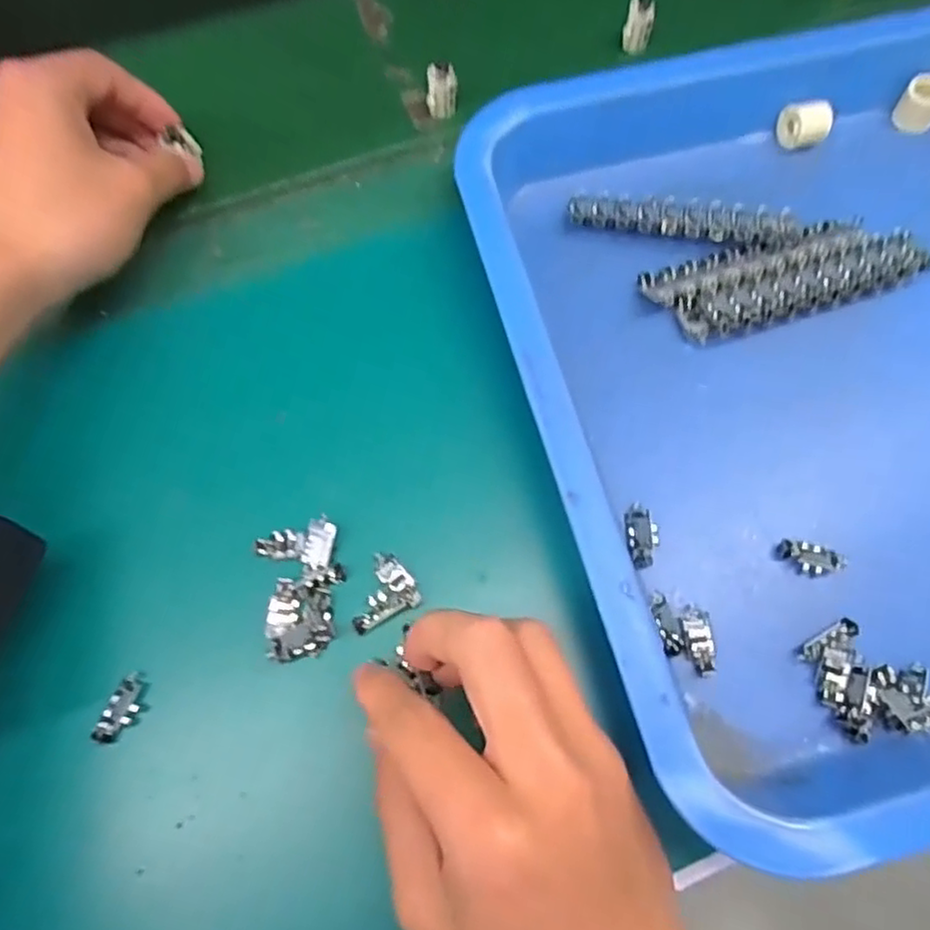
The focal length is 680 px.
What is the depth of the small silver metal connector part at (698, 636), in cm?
26.7
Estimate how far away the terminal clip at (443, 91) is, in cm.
36.2
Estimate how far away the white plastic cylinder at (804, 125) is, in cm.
35.1
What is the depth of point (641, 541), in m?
0.279
